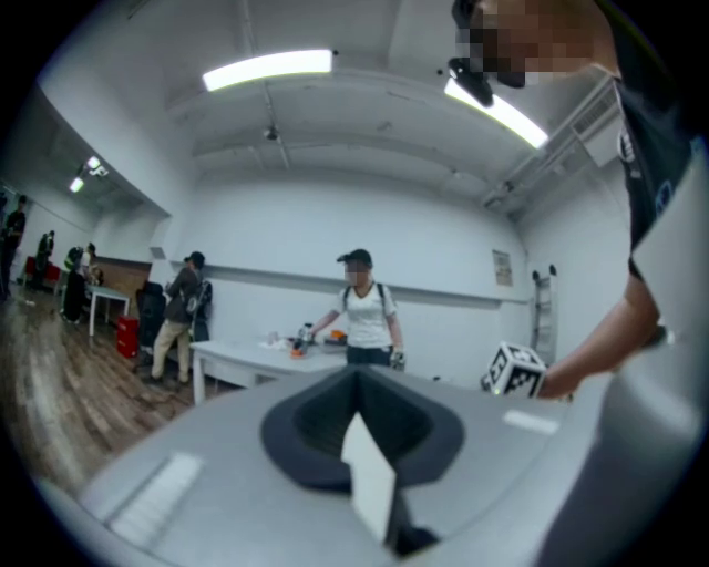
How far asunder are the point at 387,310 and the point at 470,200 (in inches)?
104.66

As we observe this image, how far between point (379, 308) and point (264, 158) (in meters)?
2.709

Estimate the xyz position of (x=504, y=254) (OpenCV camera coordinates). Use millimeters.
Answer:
(2476, -475, 2239)

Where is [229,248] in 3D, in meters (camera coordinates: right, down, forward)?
(-1.657, -0.444, 1.862)

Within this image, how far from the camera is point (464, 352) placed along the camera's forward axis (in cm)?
194.9

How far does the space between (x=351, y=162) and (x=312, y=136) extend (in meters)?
0.647

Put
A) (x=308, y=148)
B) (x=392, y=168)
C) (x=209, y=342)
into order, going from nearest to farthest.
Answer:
(x=209, y=342)
(x=308, y=148)
(x=392, y=168)

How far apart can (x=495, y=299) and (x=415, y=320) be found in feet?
4.641

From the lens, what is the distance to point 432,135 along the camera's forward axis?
5.552 feet

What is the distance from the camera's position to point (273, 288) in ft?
6.221

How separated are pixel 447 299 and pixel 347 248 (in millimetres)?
1457

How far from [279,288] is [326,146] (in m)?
1.966

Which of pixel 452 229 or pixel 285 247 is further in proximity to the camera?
pixel 452 229

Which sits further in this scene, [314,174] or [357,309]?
[314,174]

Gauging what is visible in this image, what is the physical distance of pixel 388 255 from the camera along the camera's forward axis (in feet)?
6.595

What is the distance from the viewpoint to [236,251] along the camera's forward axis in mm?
1862

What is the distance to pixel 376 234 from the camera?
2.053m

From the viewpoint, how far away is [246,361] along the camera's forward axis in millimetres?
814

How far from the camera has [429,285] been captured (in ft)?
6.493

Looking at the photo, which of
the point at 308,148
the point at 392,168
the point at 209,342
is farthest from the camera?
the point at 392,168

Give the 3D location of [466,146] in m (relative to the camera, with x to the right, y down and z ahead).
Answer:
(1.556, -1.918, 1.707)

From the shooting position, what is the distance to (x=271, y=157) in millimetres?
1997

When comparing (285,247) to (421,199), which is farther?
(421,199)
